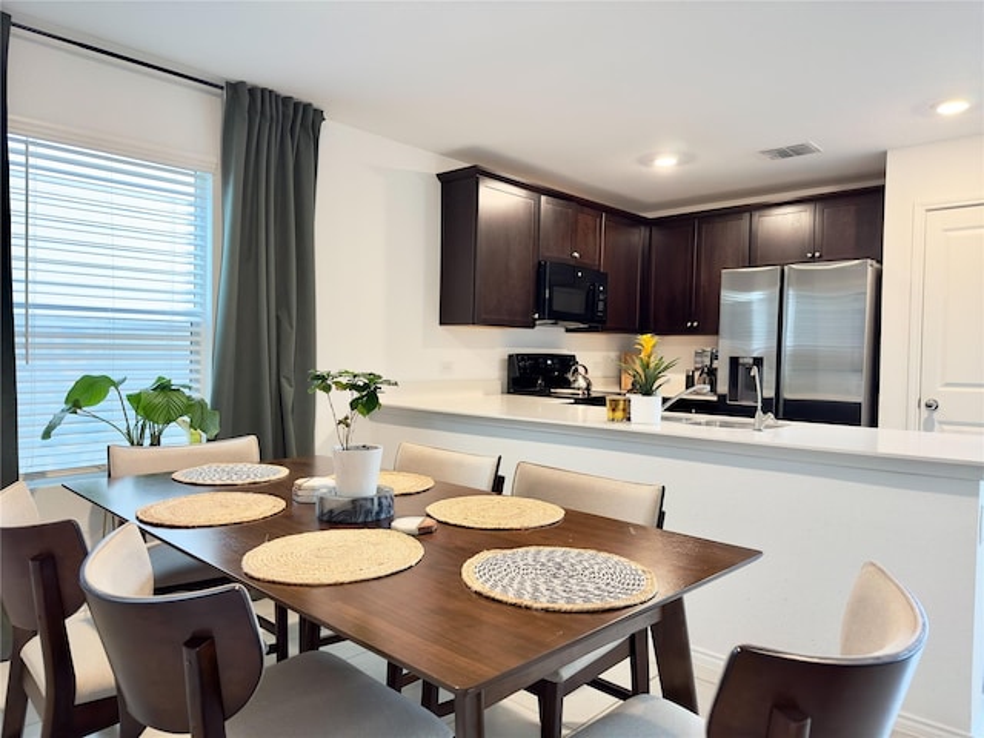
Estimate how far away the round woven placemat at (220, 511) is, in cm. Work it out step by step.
Opposite edges: (135, 515), (287, 503)
True size ≈ 38.6 cm
Size in the image = √((287 − 135)² + (515 − 503)²) = 152 px
Focal length ≈ 640 px
Depth = focal length × true size ÷ size in the image = 640 × 38.6 ÷ 152 = 162.5 cm
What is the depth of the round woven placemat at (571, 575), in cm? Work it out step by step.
Opposite edges: (462, 579), (656, 579)
True size ≈ 35.7 cm
Size in the image = 656 − 462 = 194 px
Depth = focal length × true size ÷ size in the image = 640 × 35.7 ÷ 194 = 117.8 cm
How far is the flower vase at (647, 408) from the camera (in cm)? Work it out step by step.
Opposite edges: (629, 410), (662, 410)
True size ≈ 13.6 cm
Size in the image = 662 − 629 = 33 px
Depth = focal length × true size ÷ size in the image = 640 × 13.6 ÷ 33 = 263.8 cm
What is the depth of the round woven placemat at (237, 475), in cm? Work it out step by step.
Opposite edges: (172, 474), (288, 474)
True size ≈ 37.8 cm
Size in the image = 288 − 172 = 116 px
Depth = focal length × true size ÷ size in the image = 640 × 37.8 ÷ 116 = 208.6 cm
